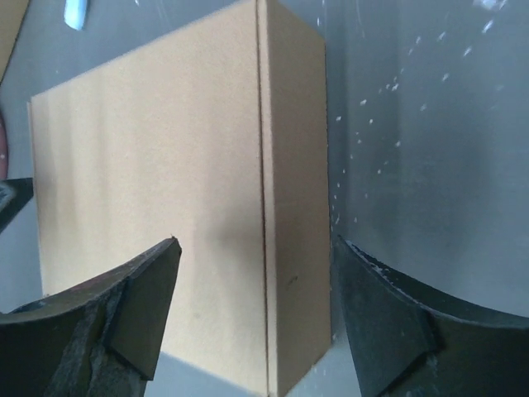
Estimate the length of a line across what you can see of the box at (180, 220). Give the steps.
Actual size: about 17.4 cm
Edges: (176, 32), (184, 361)
Apparent size = sqrt((184 - 176)^2 + (361 - 32)^2) = 329 px
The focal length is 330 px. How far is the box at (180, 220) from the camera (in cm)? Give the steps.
Depth = focal length * actual size / apparent size = 330 * 17.4 / 329 = 17.5 cm
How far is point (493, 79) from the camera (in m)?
0.138
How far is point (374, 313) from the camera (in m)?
0.099
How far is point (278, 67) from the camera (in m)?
0.142
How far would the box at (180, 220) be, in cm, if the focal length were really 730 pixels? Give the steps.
Depth = focal length * actual size / apparent size = 730 * 17.4 / 329 = 38.6 cm
